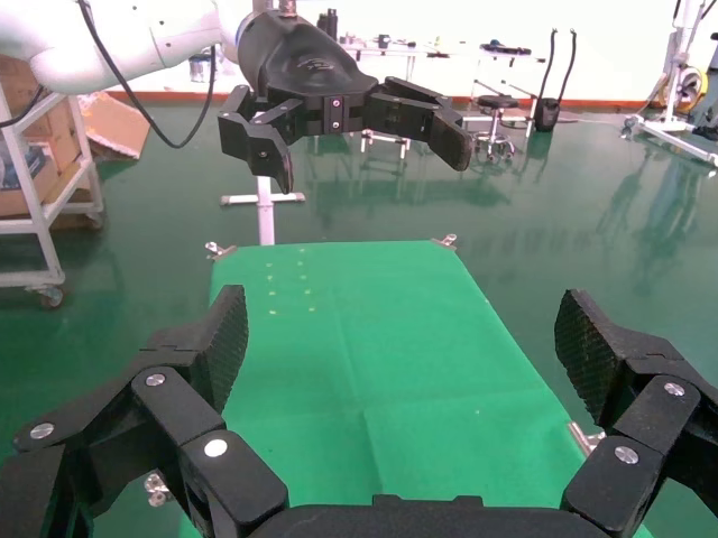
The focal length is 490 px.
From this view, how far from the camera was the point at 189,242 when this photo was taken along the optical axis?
7.089 ft

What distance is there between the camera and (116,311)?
5.777 ft

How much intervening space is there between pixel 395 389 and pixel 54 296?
4.848ft

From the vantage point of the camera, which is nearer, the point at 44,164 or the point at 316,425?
the point at 316,425

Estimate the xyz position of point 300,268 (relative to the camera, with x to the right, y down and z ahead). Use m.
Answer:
(-0.145, -0.001, 1.222)

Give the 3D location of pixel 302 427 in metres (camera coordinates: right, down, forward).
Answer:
(-0.092, 0.259, 0.798)

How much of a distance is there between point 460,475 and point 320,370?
319mm

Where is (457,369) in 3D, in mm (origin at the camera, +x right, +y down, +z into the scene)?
(183, 187, 903)

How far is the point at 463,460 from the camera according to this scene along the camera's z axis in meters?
0.74

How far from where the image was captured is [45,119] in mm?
1900

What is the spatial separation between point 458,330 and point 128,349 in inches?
44.46

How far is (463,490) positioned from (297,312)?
520 mm

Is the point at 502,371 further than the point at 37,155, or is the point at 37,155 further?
the point at 37,155

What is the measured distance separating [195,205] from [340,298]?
162.3cm

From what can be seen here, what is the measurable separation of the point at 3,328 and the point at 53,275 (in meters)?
0.23

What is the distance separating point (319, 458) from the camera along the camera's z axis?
2.451 ft

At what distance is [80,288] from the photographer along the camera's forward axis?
6.150ft

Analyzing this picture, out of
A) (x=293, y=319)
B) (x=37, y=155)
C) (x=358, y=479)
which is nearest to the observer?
(x=358, y=479)

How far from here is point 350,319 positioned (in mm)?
1036

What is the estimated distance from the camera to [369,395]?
0.85 meters

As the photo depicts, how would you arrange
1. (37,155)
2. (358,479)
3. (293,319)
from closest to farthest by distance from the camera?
(358,479), (293,319), (37,155)

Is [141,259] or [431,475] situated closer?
[431,475]

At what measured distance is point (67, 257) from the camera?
6.790 ft
